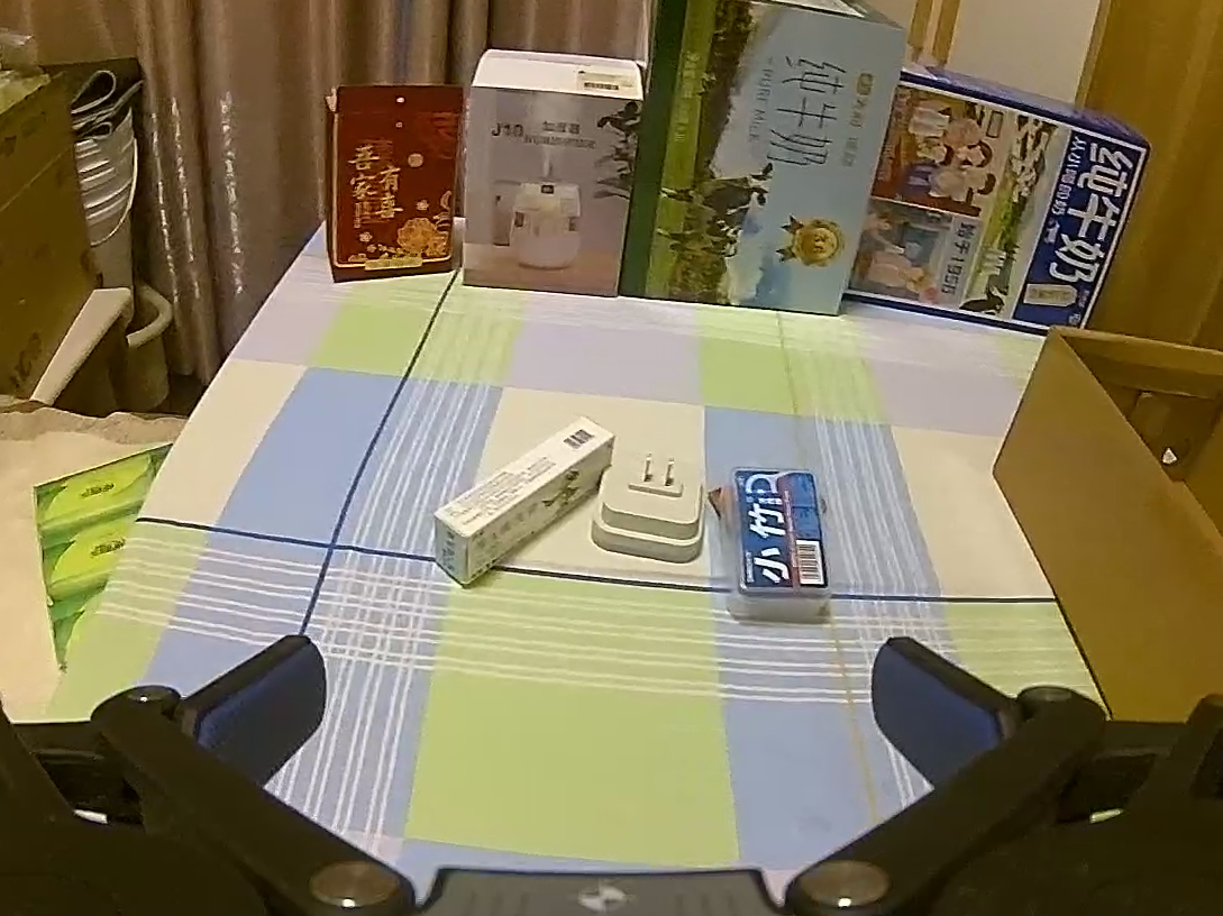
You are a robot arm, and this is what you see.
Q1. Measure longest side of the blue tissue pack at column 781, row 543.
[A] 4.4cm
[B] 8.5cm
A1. B

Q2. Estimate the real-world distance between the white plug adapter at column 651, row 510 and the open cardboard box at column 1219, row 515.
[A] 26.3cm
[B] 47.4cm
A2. B

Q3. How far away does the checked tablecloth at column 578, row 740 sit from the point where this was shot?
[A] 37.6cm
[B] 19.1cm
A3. A

